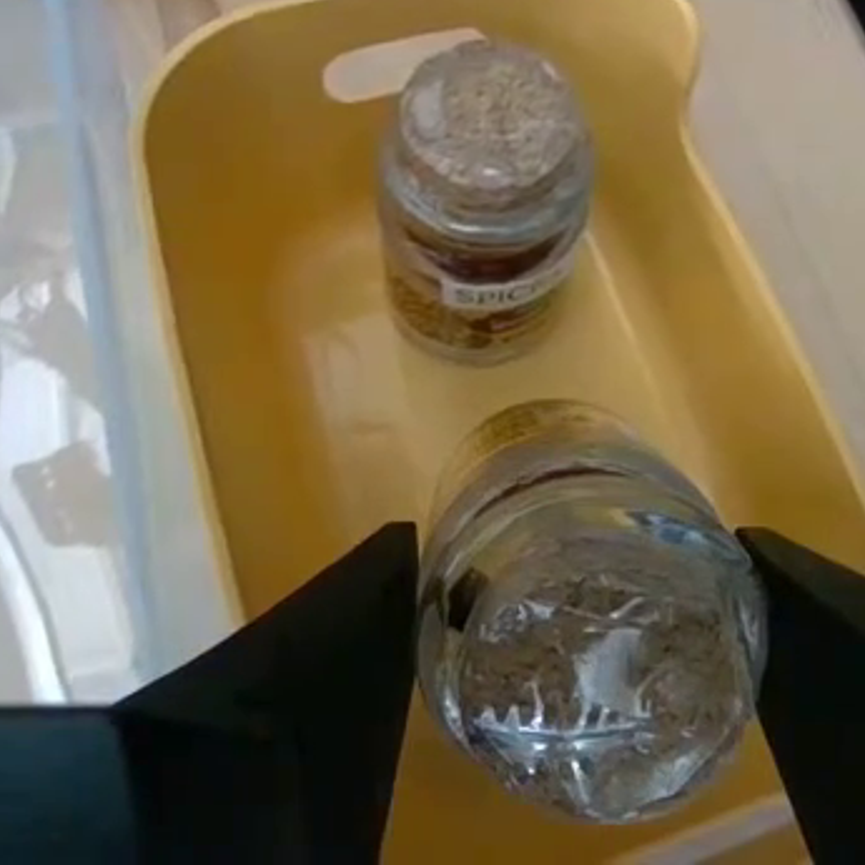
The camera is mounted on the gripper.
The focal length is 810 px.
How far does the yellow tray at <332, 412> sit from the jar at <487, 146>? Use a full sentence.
As the crow flies, the jar at <487, 146> to the yellow tray at <332, 412> is 7.1 centimetres.

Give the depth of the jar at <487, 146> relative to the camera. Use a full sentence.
The camera sees the jar at <487, 146> at a depth of 13.2 centimetres.

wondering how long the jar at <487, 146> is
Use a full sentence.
The span of the jar at <487, 146> along its longest direction is 6.5 centimetres.

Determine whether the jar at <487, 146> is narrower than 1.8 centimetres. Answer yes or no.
No

